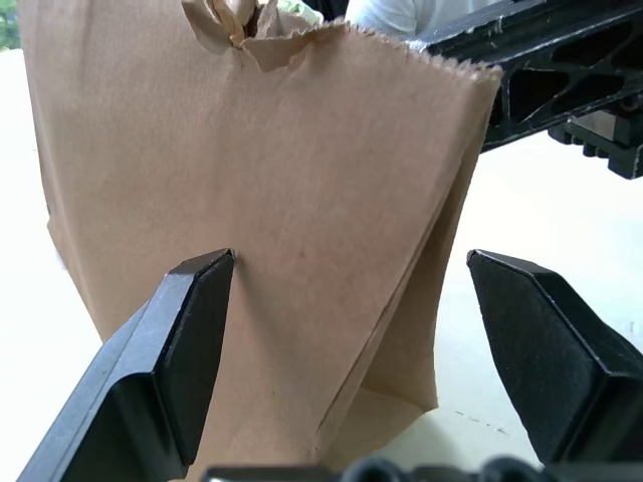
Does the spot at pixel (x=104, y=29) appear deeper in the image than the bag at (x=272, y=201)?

yes

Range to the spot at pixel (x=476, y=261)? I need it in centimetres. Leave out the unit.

9.4

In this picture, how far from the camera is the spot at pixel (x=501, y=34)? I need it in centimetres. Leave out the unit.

7.7

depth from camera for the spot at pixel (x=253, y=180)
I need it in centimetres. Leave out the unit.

9.8

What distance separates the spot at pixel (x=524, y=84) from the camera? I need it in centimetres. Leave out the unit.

7.9

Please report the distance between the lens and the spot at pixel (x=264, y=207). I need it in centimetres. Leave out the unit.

9.7

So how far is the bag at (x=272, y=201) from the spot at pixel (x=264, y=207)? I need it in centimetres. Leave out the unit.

0.3

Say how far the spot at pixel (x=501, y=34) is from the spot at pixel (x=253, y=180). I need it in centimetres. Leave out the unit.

6.2

